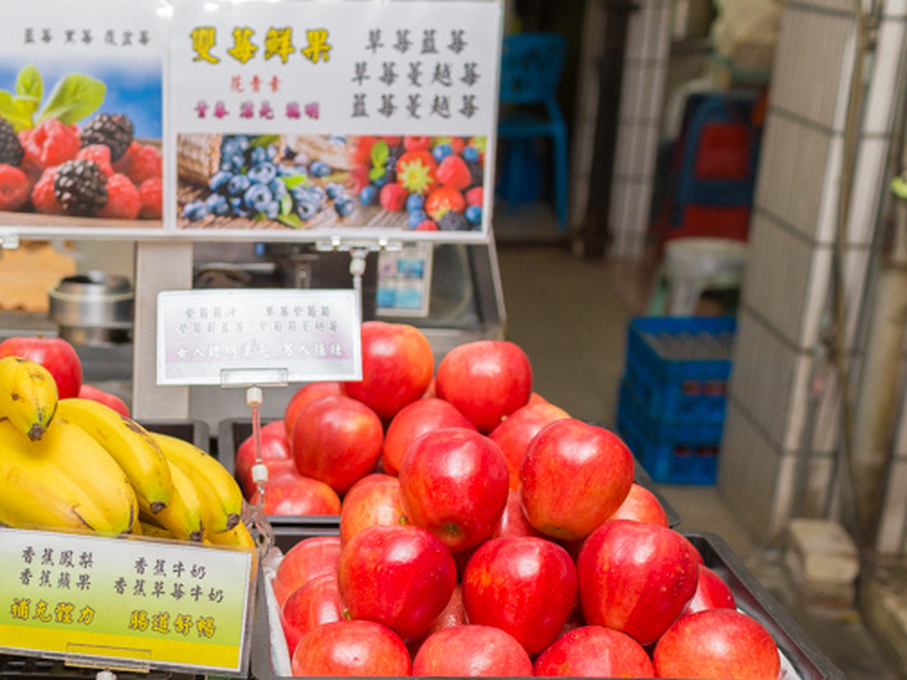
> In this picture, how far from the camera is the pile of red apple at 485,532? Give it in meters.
1.30 m
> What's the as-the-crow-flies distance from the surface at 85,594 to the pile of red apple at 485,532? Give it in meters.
0.32 m
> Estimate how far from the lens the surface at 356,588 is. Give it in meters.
1.25 m
